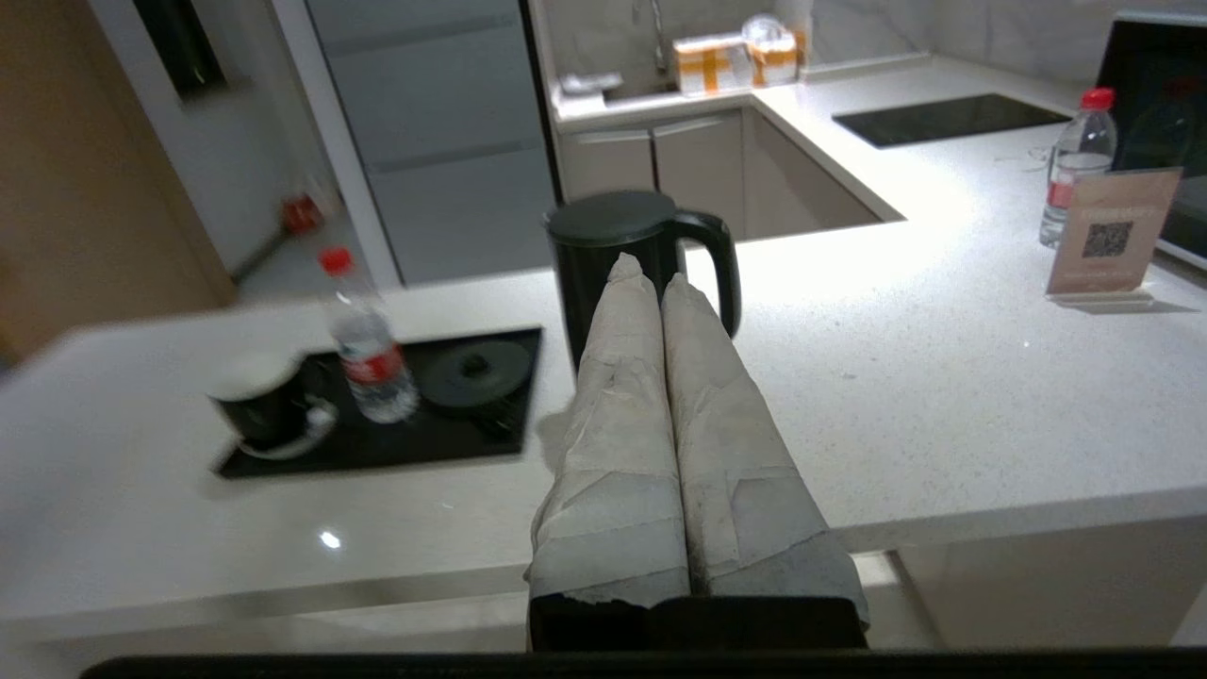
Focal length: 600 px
how far is the kettle at (605, 224) from the brown card sign at (1120, 199) in real life
Answer in metres. Reply in plain English.
~0.605 meters
Is the brown card sign at (1120, 199) small enough across to fit a 0.077 meters opening? Yes or no?
no
How long would the brown card sign at (1120, 199) be if I held it up to a ruler (metres)? Reply in plain English.
Somewhere around 0.147 meters.
I'm trying to tell which is farther from the camera, the brown card sign at (1120, 199) or the kettle at (605, 224). Reply in plain English.
The farther one is the brown card sign.
